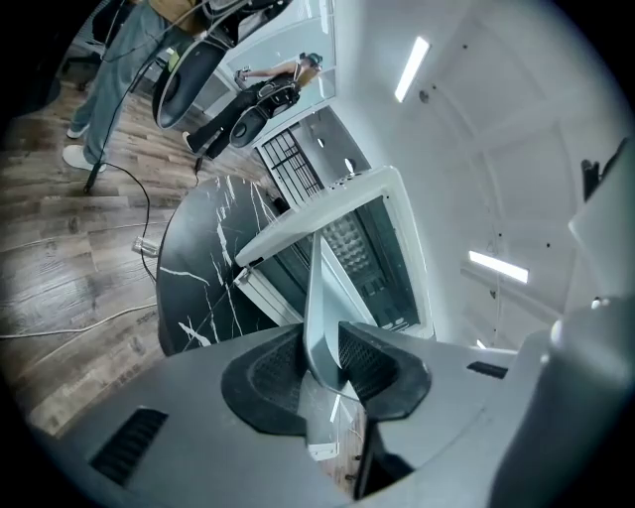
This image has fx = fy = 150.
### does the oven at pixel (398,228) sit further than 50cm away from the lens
no

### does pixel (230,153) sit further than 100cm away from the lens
yes

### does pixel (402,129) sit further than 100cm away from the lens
yes

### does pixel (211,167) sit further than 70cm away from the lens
yes

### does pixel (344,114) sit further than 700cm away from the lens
no

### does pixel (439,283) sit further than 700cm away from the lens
no

